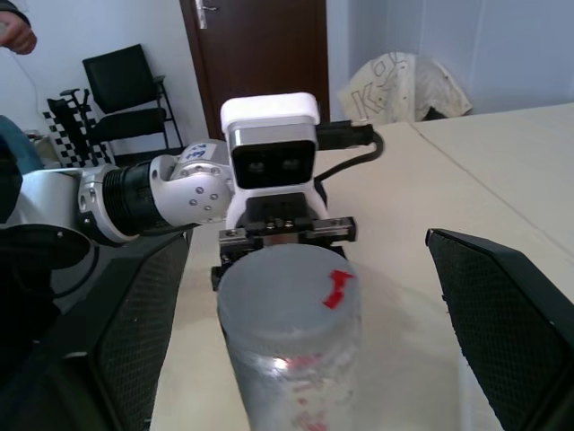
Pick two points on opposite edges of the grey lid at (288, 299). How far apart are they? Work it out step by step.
Actual span: about 4.5 cm
Edges: (218, 303), (357, 296)
Apparent span = sqrt((357 - 218)^2 + (303 - 296)^2) = 139 px
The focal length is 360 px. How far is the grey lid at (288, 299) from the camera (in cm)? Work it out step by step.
Distance = focal length * actual span / apparent span = 360 * 4.5 / 139 = 11.7 cm
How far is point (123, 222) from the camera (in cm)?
28.7
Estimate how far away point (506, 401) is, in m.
0.068
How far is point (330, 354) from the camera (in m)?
0.106
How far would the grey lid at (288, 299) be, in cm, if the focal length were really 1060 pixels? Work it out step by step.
Distance = focal length * actual span / apparent span = 1060 * 4.5 / 139 = 34.3 cm
